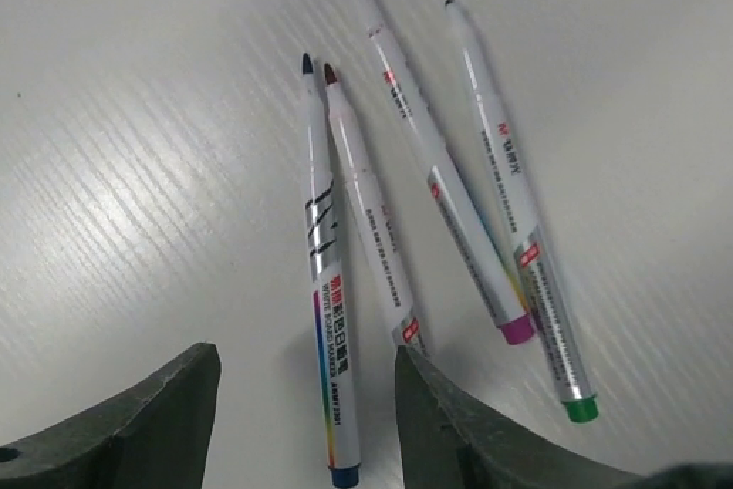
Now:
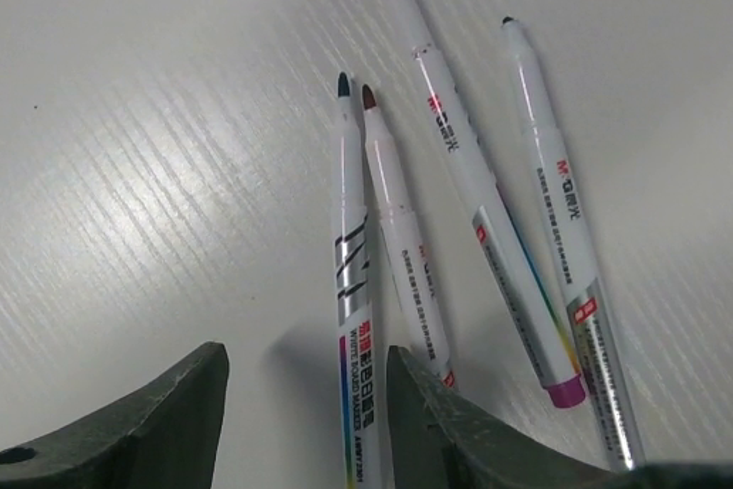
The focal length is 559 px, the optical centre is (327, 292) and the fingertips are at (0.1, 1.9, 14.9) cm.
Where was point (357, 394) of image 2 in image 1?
[331, 343]
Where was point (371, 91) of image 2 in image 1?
[332, 69]
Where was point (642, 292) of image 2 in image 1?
[578, 236]
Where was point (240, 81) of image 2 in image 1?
[212, 66]
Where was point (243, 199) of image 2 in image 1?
[219, 173]
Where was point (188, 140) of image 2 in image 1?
[165, 120]
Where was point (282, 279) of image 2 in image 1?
[259, 244]
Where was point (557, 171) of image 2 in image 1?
[498, 132]
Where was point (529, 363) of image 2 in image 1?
[483, 305]
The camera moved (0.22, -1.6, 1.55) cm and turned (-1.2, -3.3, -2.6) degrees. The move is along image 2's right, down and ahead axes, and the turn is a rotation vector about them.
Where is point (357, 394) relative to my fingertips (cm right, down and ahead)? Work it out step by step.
Same point in image 1: (331, 343)
Lens distortion: small
Corrected for the turn = (331, 343) rotated by (1.2, 3.3, 2.6) degrees = (361, 332)
Shift in y = 332 - 394 = -62 px
Pixels from centre = 332 - 292 = 40 px
Depth = (focal length × move down - pixels from centre × move ahead) / shift = (559 × (-1.6) - 40 × 1.55) / (-62) = (-894.4 - 62) / (-62) = -956.4 / (-62) = 15.4 cm
Right of the camera = (x - centre x) × depth / focal length = (357 - 327) × 15.4 / 559 = 0.8 cm
Down from the camera = (y - centre y) × depth / focal length = (394 - 292) × 15.4 / 559 = 2.8 cm
Offset = (right, down, depth) - fingertips = (0.8, 2.8, 15.4) - (0.1, 1.9, 14.9) = (0.7, 0.9, 0.5) cm
Between the fingers? yes
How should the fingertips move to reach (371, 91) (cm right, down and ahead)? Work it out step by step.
Same point in image 1: (332, 69)
Lens distortion: small
Corrected for the turn = (332, 69) rotated by (1.2, 3.3, 2.6) degrees = (375, 56)
Shift in y = 56 - 91 = -35 px
Pixels from centre = 56 - 292 = -236 px
Depth = (focal length × move down - pixels from centre × move ahead) / shift = (559 × (-1.6) - (-236) × 1.55) / (-35) = (-894.4 - (-365.8)) / (-35) = -528.6 / (-35) = 15.1 cm
Right of the camera = (x - centre x) × depth / focal length = (371 - 327) × 15.1 / 559 = 1.2 cm
Down from the camera = (y - centre y) × depth / focal length = (91 - 292) × 15.1 / 559 = -5.4 cm
Offset = (right, down, depth) - fingertips = (1.2, -5.4, 15.1) - (0.1, 1.9, 14.9) = (1.1, -7.3, 0.2) cm
Between the fingers? no
